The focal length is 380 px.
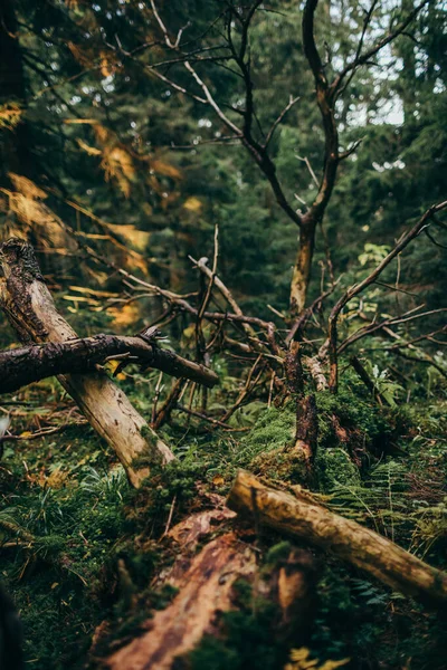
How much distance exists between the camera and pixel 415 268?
295 inches

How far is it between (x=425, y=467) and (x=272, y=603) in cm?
215

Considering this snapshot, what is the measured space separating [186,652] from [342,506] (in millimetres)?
1346

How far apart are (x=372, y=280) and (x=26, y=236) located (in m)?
5.92

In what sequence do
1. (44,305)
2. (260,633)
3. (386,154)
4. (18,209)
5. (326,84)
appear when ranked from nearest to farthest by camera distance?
1. (260,633)
2. (44,305)
3. (326,84)
4. (18,209)
5. (386,154)

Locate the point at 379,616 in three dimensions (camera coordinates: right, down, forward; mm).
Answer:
(726, 1314, 1776)

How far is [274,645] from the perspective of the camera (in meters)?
1.35

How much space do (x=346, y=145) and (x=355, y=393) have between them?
944 centimetres

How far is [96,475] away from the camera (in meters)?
3.46

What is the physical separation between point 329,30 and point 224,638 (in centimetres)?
1199

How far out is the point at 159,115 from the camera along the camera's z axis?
35.0 feet

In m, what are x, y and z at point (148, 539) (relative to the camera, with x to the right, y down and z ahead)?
(-0.39, 1.06, 1.97)

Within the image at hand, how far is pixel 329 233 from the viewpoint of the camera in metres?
12.7

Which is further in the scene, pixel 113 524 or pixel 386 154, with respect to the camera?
pixel 386 154

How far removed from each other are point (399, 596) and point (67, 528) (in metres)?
2.24

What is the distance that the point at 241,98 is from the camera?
1540 cm

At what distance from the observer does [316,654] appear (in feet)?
4.78

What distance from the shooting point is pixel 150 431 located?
250 cm

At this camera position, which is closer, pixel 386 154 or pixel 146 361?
pixel 146 361

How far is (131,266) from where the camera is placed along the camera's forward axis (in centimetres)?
832

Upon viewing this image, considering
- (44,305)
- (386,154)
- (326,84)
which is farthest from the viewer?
(386,154)

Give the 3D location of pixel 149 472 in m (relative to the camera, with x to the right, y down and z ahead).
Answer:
(-0.44, 0.82, 2.27)

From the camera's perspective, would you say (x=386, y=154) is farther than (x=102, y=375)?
Yes
